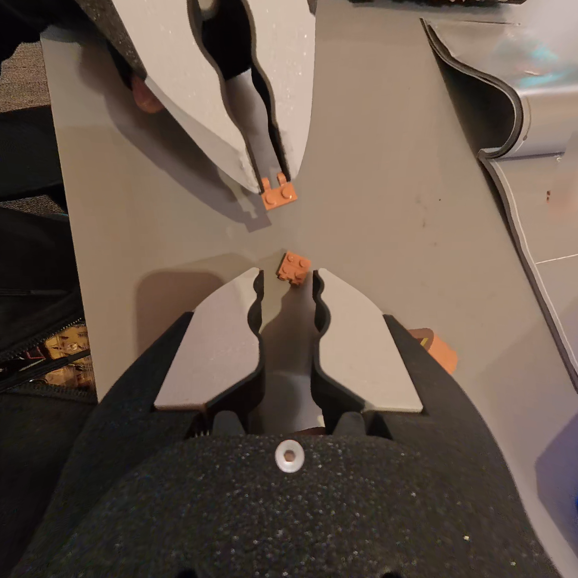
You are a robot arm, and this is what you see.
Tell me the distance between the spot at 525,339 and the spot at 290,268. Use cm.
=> approximately 17.6 centimeters
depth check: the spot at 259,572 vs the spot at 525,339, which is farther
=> the spot at 525,339
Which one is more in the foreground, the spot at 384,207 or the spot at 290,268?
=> the spot at 290,268
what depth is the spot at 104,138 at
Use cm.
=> approximately 15.2 centimeters
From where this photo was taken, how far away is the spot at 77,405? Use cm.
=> approximately 14.3 centimeters
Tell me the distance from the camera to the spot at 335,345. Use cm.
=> approximately 8.1 centimeters
